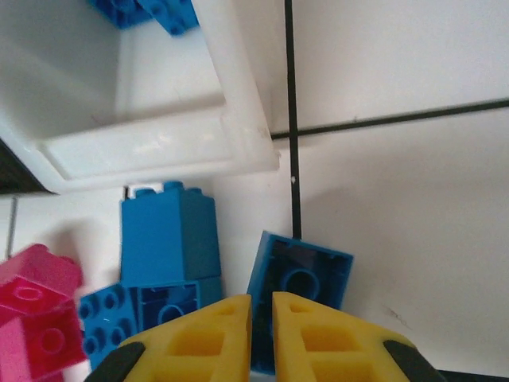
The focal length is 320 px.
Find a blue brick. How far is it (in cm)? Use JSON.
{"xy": [170, 246], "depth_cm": 12.7}
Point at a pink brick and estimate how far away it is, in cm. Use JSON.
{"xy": [40, 280], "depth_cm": 15.9}
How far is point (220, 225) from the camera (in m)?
0.155
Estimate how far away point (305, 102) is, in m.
0.149
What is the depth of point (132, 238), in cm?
13.5
